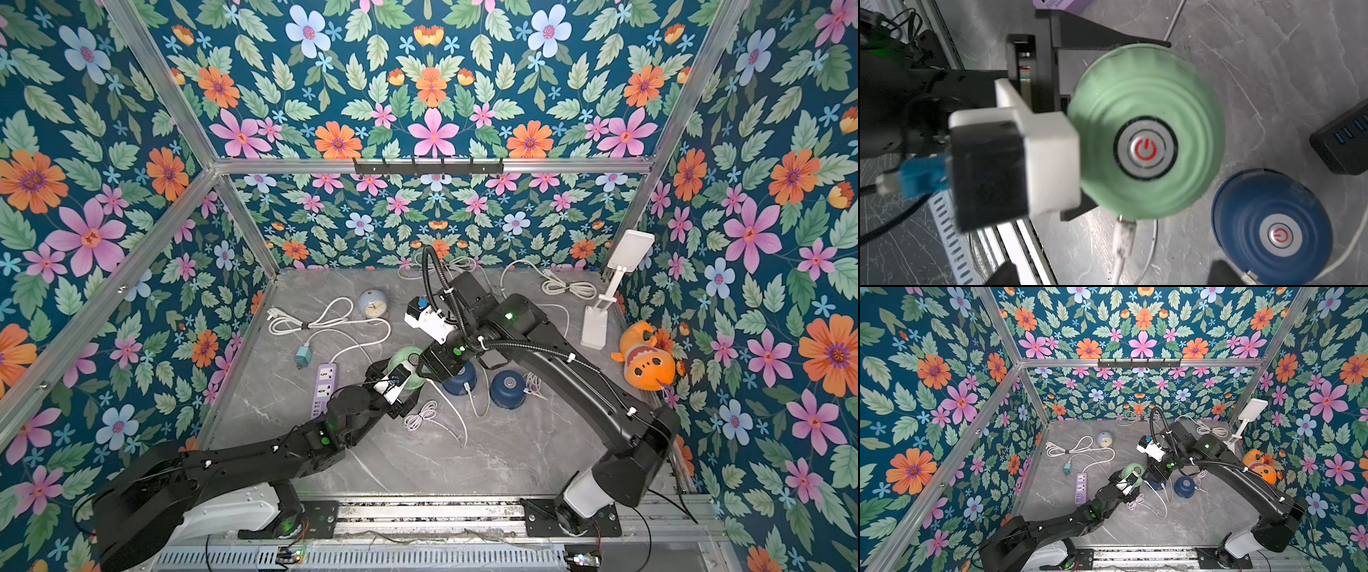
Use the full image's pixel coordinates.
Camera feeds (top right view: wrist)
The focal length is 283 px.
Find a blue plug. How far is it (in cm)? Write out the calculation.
Pixel: (921, 177)
Opposite edges: (920, 158), (927, 194)
Apparent span = √((927 − 920)² + (194 − 158)²) = 37 px
True span ≈ 1.3 cm
Distance from the camera = focal length × true span / apparent span = 283 × 1.3 / 37 = 9.9 cm
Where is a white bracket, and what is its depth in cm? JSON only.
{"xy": [1051, 149], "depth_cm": 10.6}
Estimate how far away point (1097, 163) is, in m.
0.14
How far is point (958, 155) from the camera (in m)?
0.09
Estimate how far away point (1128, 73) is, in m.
0.13
